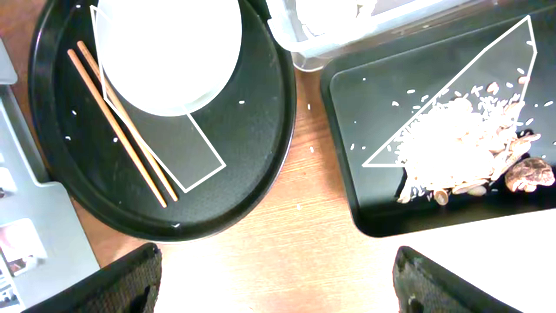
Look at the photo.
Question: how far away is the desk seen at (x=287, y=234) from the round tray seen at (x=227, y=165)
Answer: 0.115 m

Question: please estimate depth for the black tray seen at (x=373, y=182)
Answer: 0.318 m

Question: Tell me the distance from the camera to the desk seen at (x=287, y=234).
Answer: 0.353 m

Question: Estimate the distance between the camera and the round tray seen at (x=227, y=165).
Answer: 0.352 m

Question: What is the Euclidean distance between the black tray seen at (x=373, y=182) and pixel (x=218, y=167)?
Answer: 0.186 m

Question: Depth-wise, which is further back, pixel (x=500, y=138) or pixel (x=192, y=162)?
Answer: pixel (x=192, y=162)

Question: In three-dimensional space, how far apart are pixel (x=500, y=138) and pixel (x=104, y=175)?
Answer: 0.486 m

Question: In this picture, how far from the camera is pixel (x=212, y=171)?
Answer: 0.358 m

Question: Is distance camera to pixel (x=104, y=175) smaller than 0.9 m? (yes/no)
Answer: yes

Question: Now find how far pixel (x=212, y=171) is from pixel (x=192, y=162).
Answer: 0.029 m

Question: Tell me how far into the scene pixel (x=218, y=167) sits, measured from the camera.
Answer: 0.355 m

